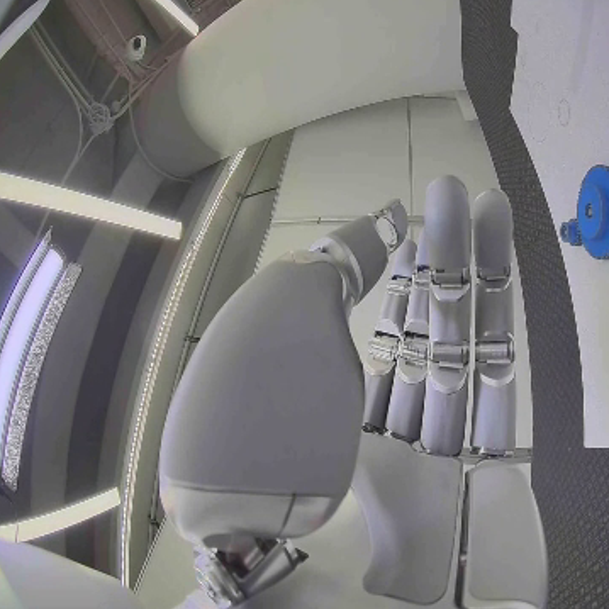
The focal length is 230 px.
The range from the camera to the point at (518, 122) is 20.2 cm.
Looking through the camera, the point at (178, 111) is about 118.8 cm away.
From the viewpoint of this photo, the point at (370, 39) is 77.3 cm away.
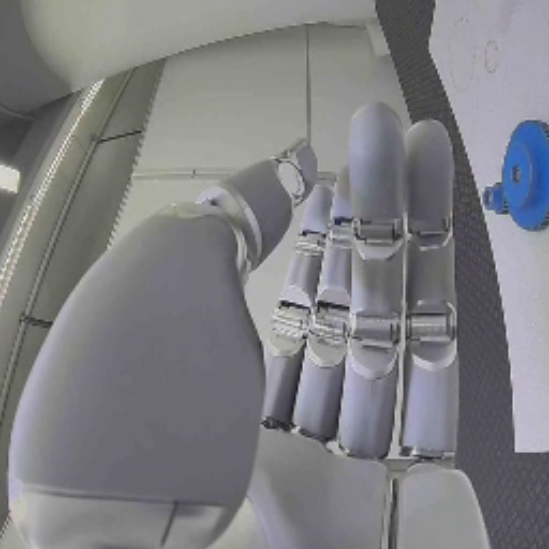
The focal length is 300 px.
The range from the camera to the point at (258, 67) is 127.9 cm.
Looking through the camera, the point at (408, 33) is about 40.3 cm away.
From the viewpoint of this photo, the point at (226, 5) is 102.4 cm away.
